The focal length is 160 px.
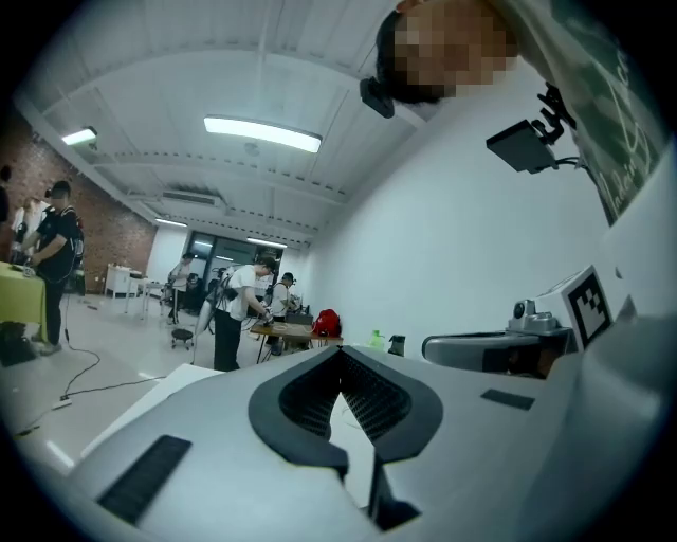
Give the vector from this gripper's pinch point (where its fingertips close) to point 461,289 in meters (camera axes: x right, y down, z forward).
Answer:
(0.607, 0.041, 0.580)

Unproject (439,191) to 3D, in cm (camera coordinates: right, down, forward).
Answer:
(67.2, -53.3, 90.9)

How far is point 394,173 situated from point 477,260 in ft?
4.167

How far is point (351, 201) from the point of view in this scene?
245.6 centimetres

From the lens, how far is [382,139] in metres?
1.499

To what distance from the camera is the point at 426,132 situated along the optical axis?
3.456 feet

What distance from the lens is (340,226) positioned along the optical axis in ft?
8.973

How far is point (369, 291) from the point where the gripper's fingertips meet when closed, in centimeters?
141.6

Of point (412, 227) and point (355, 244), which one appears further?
point (355, 244)

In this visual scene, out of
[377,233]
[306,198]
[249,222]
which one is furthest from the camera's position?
[249,222]

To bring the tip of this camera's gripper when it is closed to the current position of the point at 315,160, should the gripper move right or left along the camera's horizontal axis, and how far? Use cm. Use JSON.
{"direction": "left", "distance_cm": 32.5}

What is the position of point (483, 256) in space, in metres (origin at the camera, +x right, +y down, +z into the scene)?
(0.682, -0.066, 0.605)

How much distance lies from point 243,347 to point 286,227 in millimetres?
2940

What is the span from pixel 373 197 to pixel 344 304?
1338mm

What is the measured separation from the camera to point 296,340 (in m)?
3.155

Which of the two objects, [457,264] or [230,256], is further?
[230,256]

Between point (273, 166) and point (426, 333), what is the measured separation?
9.077 ft

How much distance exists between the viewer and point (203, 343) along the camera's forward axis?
7.087 ft

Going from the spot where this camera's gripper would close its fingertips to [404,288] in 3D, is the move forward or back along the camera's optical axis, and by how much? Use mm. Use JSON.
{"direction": "forward", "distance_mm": 972}

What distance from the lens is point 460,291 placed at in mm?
693

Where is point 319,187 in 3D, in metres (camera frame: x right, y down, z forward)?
(-0.310, -1.358, 2.453)

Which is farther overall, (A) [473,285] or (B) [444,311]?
(B) [444,311]

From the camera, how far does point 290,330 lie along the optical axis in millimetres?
1711

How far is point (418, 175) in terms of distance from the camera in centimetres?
112.3

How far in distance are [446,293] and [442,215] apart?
1.589ft

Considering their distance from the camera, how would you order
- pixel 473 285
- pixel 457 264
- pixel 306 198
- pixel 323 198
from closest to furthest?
1. pixel 473 285
2. pixel 457 264
3. pixel 323 198
4. pixel 306 198

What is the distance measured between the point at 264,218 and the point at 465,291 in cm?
419.8
